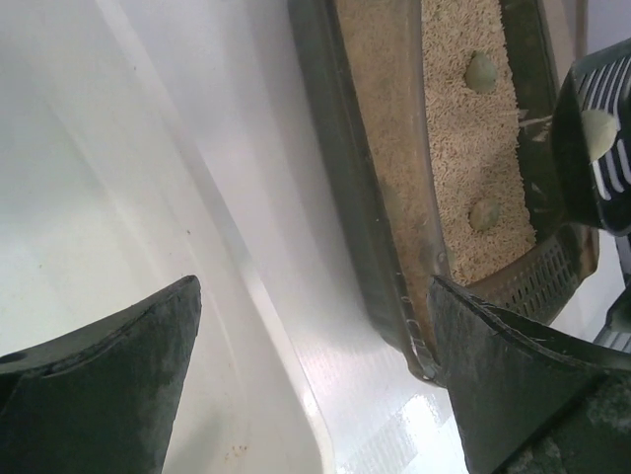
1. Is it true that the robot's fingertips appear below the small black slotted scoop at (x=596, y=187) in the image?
yes
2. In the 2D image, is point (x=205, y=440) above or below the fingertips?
below
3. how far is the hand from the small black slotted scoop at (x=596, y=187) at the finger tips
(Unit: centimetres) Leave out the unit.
20.0
